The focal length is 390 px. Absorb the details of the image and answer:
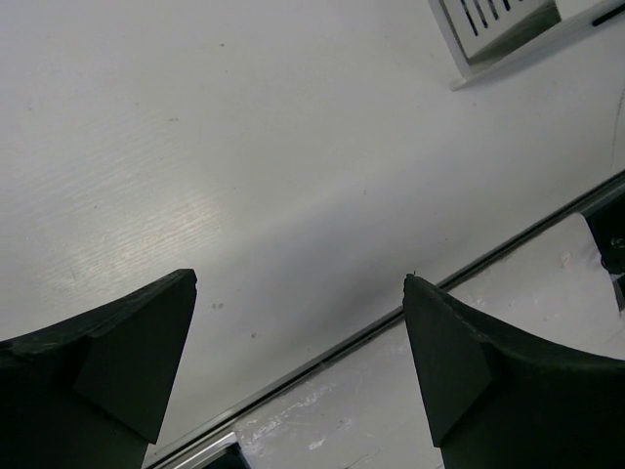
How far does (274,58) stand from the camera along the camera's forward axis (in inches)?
13.18

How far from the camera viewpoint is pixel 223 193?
1.066 feet

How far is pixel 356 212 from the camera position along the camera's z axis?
35.1 cm

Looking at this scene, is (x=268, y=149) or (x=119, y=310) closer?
(x=119, y=310)

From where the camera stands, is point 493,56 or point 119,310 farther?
point 493,56

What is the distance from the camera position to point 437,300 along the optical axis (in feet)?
0.363

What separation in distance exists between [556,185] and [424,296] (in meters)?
0.362

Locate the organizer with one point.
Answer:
[488,29]

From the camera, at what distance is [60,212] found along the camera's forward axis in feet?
0.976

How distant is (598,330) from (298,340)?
0.325 m

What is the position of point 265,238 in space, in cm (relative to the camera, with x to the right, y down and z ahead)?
(-4.1, 0.1, 33.3)

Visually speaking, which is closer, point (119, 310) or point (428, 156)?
point (119, 310)

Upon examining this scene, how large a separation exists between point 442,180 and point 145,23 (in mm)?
294

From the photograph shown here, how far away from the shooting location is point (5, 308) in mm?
289

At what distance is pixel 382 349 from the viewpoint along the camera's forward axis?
353mm

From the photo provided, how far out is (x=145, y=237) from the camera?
1.021ft

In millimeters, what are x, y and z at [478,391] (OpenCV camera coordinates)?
(35, 33, 81)

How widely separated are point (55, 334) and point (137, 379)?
1.08 inches
